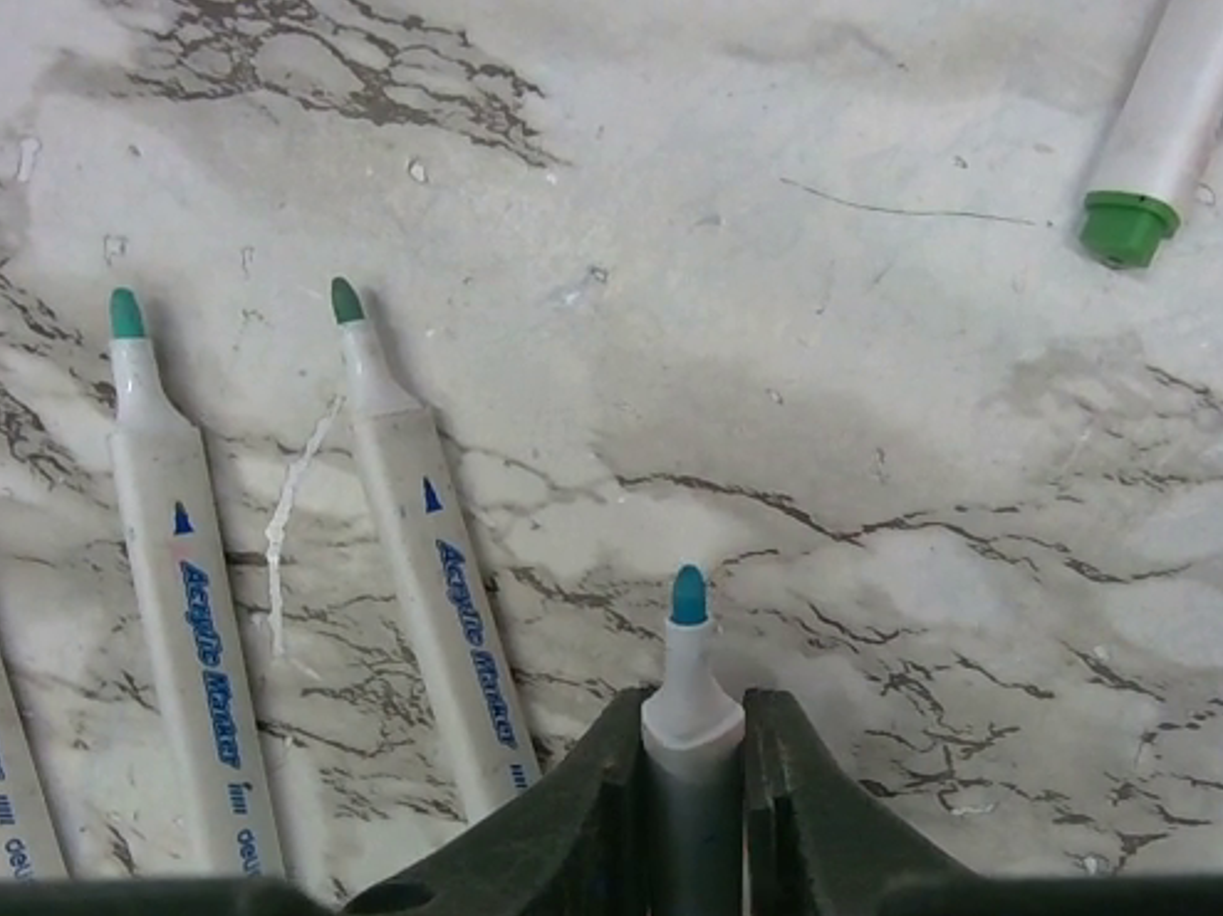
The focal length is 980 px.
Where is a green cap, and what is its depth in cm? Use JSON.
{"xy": [1125, 229], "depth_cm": 12.7}
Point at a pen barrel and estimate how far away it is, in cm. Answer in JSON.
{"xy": [449, 620], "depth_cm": 14.3}
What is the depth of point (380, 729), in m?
0.158
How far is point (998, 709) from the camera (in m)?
0.151
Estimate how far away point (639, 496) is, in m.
0.147
